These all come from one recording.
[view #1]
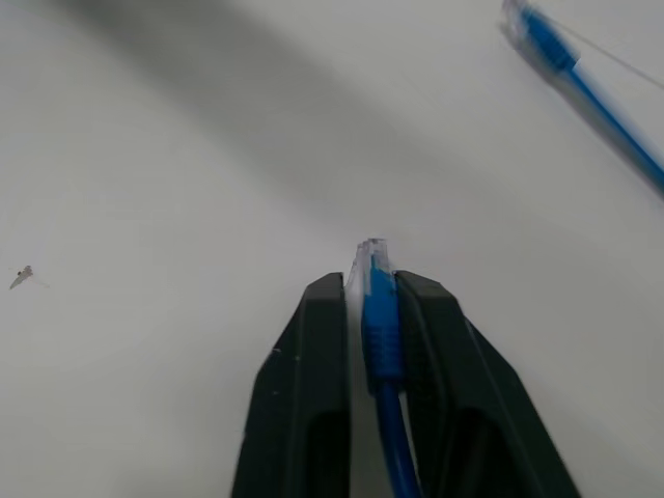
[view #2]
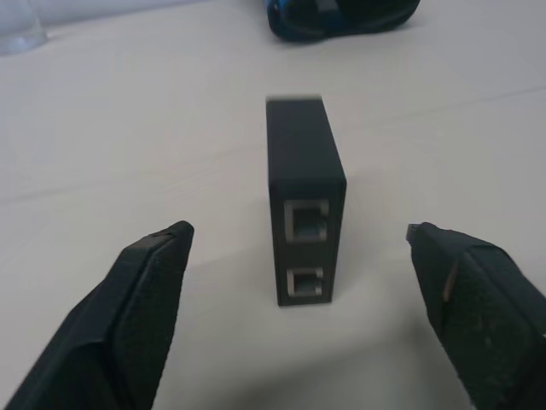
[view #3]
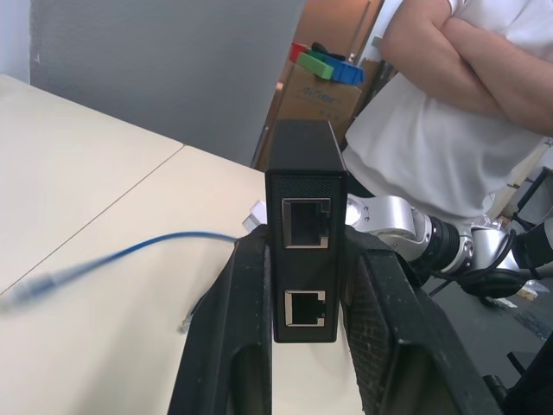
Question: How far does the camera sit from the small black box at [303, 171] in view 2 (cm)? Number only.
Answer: 8.7

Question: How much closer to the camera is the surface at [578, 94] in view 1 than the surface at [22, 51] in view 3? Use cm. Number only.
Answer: 52.7

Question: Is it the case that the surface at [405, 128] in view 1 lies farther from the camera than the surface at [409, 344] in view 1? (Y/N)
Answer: Y

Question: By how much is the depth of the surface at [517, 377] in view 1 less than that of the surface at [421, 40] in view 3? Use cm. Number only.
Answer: 50.8

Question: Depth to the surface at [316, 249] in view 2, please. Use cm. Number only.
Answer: 9.6

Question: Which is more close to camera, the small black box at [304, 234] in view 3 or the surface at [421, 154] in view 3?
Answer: small black box at [304, 234] in view 3

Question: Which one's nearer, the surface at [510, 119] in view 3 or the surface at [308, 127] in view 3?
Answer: surface at [308, 127] in view 3

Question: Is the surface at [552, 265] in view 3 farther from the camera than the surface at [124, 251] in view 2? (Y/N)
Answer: Y

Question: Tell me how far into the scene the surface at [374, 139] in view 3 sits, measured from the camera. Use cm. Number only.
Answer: 74.2

